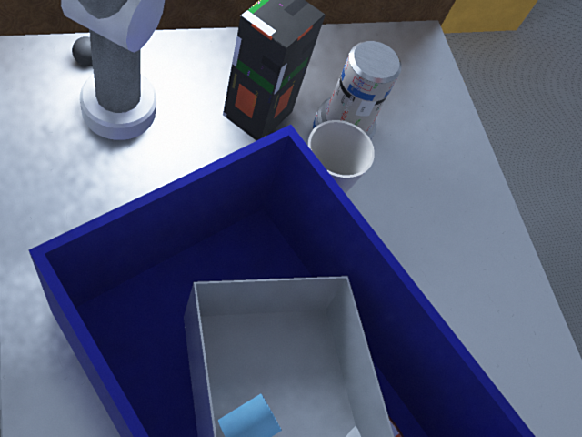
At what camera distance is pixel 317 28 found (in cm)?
76.5

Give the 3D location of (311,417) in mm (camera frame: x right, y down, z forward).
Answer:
(21, 206, 662)

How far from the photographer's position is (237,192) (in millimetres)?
733

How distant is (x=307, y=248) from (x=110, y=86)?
312 mm

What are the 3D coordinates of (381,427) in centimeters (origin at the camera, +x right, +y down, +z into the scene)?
(8.6, 19.9, 61.6)

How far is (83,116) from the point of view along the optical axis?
0.832 meters

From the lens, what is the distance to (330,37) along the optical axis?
39.41 inches

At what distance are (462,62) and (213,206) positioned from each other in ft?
5.896

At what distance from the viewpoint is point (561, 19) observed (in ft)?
8.216

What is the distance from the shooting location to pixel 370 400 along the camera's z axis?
25.08 inches

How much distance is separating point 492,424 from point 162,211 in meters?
0.383

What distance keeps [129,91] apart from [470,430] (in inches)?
21.64

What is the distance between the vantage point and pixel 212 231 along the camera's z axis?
0.788 metres

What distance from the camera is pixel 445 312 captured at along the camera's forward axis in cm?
82.0

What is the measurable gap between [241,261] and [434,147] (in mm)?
347

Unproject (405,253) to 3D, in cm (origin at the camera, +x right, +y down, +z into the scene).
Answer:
(14.9, 4.6, 84.8)

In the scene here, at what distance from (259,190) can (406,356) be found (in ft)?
0.838

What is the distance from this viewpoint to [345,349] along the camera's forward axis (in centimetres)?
69.4
